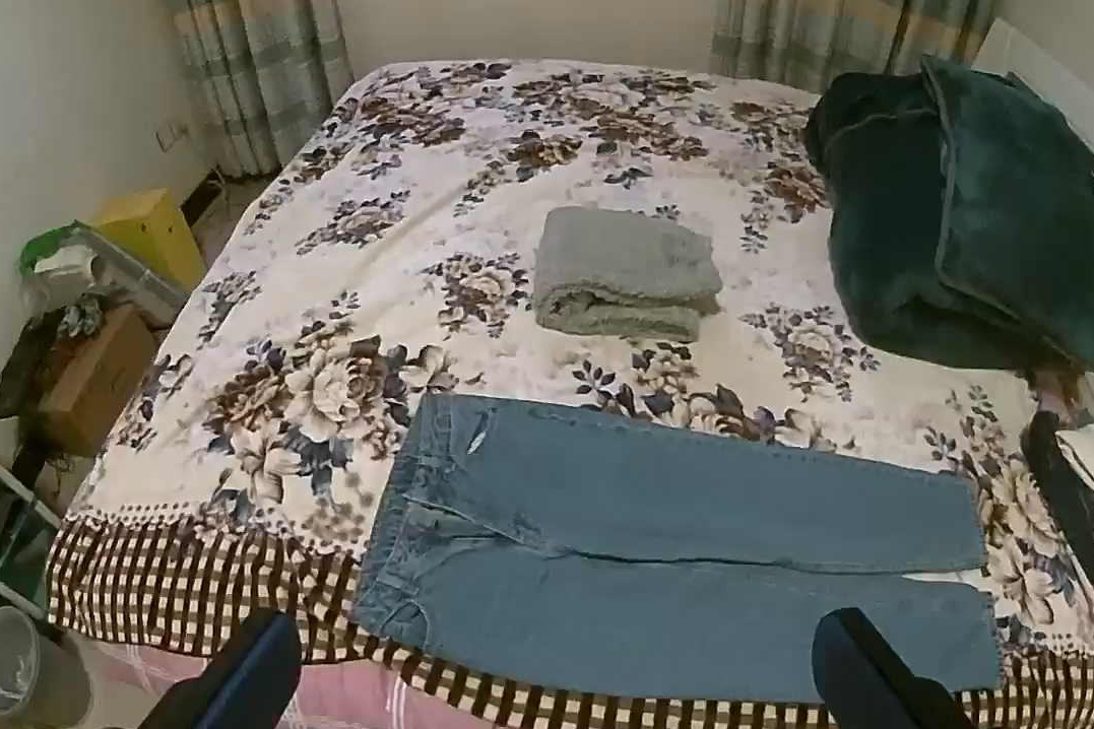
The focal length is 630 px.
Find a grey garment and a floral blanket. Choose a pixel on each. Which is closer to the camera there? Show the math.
Grey garment: at (613, 273), depth ~ 96.1 cm
Floral blanket: at (376, 278), depth ~ 108.9 cm
Depths: 96.1 < 108.9
Closer to the camera: grey garment
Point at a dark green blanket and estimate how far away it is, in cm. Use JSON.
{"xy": [980, 246], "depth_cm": 79.5}
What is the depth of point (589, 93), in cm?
150.1
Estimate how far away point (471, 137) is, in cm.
137.8
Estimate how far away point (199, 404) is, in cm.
94.1
